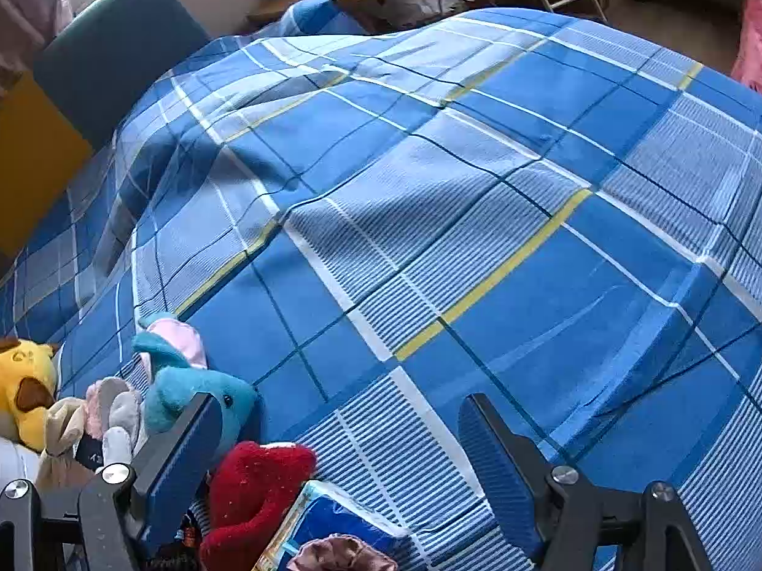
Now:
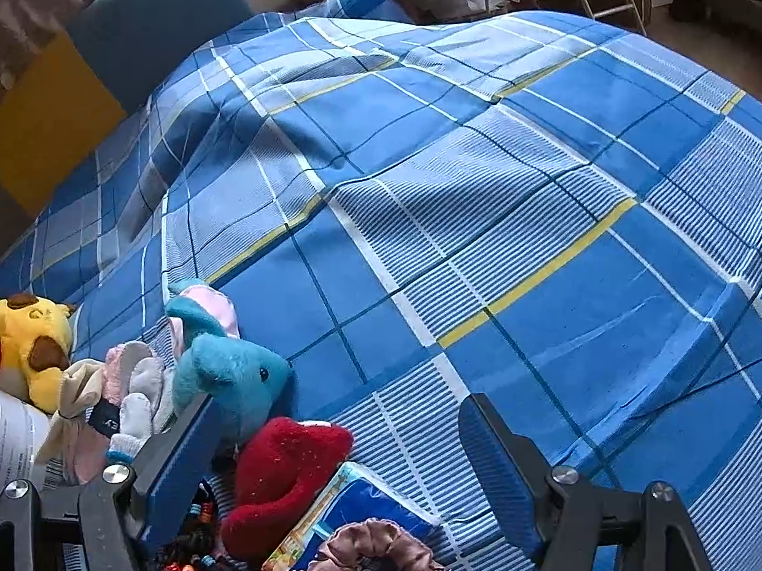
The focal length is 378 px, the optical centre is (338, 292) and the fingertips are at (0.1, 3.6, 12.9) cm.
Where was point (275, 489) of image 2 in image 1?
[245, 511]
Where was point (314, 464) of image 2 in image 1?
[278, 485]
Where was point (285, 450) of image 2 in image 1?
[250, 472]
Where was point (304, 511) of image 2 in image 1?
[274, 530]
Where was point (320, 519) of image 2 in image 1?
[289, 537]
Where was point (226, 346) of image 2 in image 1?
[189, 377]
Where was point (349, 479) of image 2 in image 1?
[312, 497]
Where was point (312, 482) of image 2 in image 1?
[279, 502]
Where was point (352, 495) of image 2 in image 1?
[316, 513]
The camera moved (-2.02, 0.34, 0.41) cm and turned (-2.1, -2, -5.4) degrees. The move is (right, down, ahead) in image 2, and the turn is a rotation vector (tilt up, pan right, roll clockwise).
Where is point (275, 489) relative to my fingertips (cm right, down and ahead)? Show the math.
Match in image 1: (245, 511)
Lens distortion: too large to triangulate
Estimated depth ~ 16.2 cm
Right of the camera ~ -3.0 cm
Down from the camera ~ 9.5 cm
From the fingertips = (right, down, depth) - fingertips = (-3.0, 9.5, 16.2) - (0.1, 3.6, 12.9) = (-3.1, 5.9, 3.3) cm
If I closed now, would that point be between the fingertips? no
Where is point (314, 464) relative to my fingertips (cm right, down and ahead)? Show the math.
Match in image 1: (278, 485)
Lens distortion: too large to triangulate
Estimated depth ~ 16.5 cm
Right of the camera ~ -1.2 cm
Down from the camera ~ 8.1 cm
From the fingertips = (right, down, depth) - fingertips = (-1.2, 8.1, 16.5) - (0.1, 3.6, 12.9) = (-1.3, 4.5, 3.6) cm
If I closed now, would that point be between the fingertips? no
